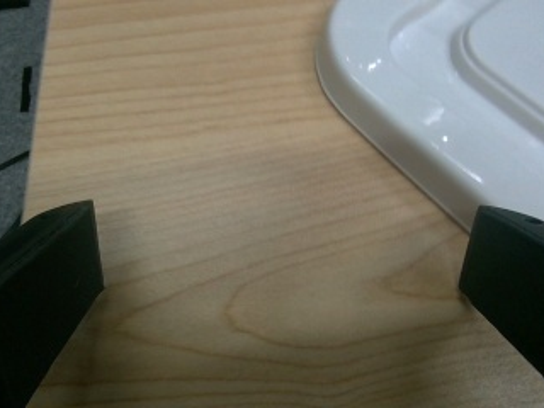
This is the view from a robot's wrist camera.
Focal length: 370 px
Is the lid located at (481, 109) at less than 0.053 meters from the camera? no
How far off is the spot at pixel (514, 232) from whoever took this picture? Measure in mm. 75 millimeters
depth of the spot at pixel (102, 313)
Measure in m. 0.093 meters
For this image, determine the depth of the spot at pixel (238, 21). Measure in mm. 137 millimeters
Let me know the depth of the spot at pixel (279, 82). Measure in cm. 12.6 centimeters
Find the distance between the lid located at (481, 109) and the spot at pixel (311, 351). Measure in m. 0.091 meters
